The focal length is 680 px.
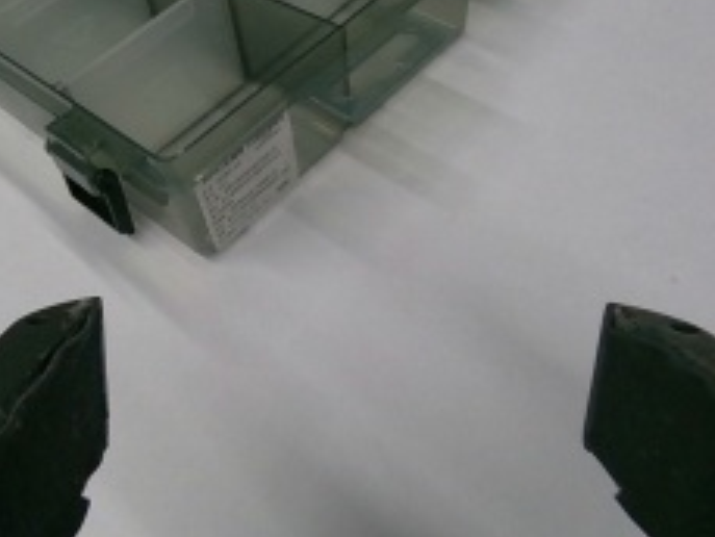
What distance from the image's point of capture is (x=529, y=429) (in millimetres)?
157

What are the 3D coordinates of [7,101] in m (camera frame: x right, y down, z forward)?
(-0.121, -0.058, 0.224)

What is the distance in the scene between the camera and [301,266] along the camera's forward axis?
0.620 feet

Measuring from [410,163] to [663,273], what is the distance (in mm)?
75

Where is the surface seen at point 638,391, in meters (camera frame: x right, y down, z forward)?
(0.035, 0.016, 0.089)

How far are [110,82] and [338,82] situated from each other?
0.066 m

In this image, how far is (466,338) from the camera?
0.172 m

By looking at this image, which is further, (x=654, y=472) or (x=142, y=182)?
(x=142, y=182)

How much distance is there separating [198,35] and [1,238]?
0.089 metres

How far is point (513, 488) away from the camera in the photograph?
15.0 cm

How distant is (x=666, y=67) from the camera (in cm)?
22.4

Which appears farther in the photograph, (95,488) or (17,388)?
(95,488)

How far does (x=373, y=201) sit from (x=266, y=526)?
0.096 m

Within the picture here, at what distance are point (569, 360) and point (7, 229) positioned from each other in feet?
0.557

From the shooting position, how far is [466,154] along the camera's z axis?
208 millimetres

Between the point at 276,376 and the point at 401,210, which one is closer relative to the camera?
the point at 276,376

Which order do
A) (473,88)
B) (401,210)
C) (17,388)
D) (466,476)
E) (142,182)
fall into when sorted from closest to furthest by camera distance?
1. (17,388)
2. (466,476)
3. (142,182)
4. (401,210)
5. (473,88)

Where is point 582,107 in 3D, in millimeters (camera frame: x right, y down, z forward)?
(67, -49, 216)

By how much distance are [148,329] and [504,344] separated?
0.306 ft

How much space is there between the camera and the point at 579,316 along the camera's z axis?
174 millimetres

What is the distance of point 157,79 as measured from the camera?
20.3 cm

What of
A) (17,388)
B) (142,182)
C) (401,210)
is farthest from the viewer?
(401,210)

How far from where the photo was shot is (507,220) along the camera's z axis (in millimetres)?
193
